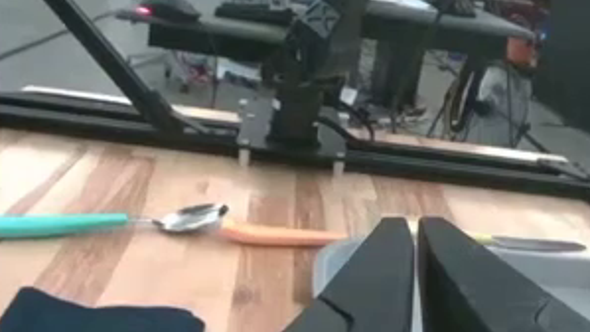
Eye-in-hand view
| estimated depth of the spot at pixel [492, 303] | 72 mm |
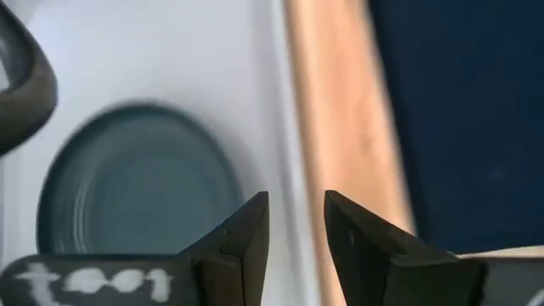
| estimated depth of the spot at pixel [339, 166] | 215 mm |
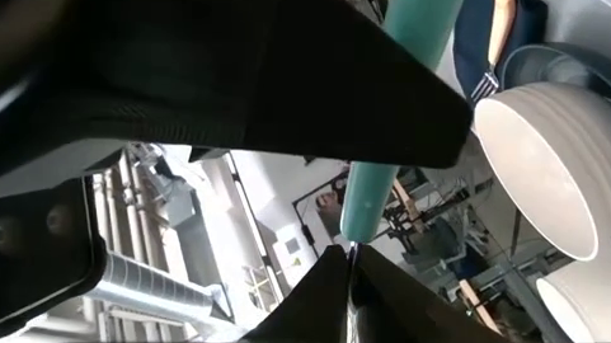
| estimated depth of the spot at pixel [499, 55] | 419 mm |
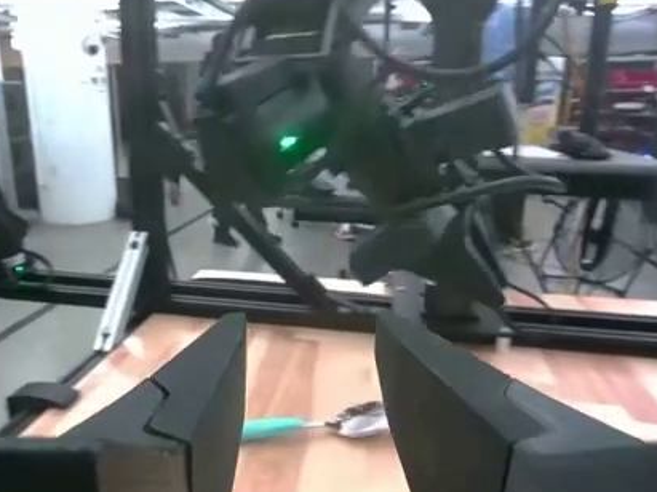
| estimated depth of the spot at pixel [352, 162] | 336 mm |
